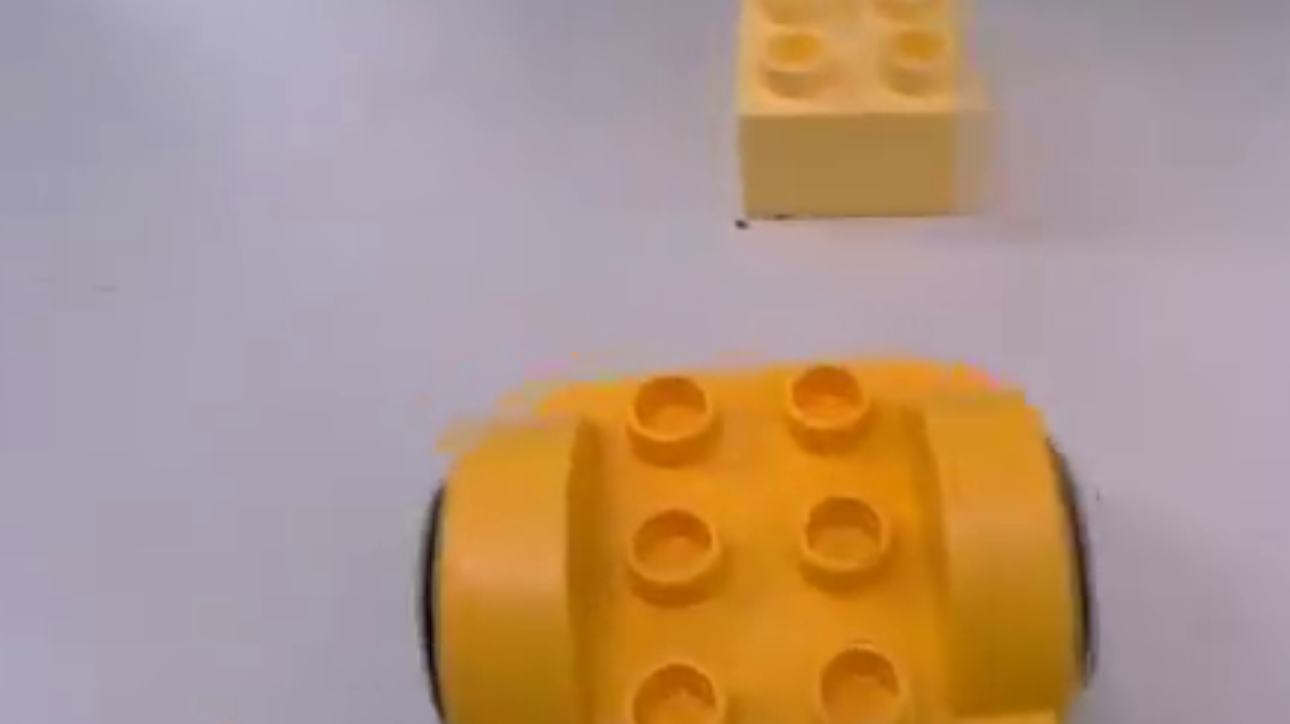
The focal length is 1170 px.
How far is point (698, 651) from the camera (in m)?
0.10
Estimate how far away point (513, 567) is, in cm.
9.9
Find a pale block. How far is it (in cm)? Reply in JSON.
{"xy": [856, 96], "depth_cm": 15.7}
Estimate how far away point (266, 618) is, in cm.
13.1
